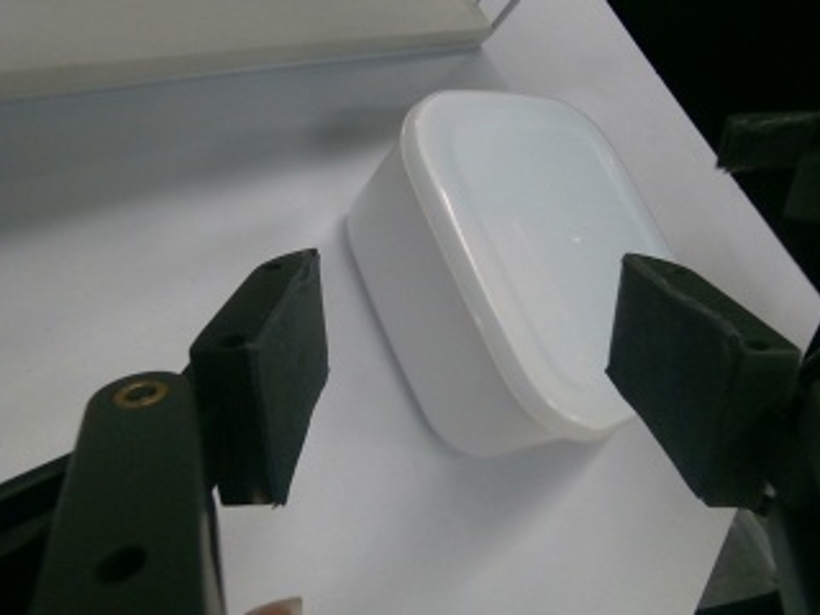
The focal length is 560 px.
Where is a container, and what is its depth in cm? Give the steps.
Position in the image: (498, 219)
Endpoints: (430, 99), (598, 436)
Size in the image = √((598 − 430)² + (436 − 99)²) = 377 px
True size ≈ 11.6 cm
Distance from the camera = focal length × true size ÷ size in the image = 560 × 11.6 ÷ 377 = 17.2 cm
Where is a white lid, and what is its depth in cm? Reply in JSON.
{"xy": [536, 213], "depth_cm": 18.9}
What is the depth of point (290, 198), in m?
0.22
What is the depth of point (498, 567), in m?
0.20
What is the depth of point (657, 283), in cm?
9.4
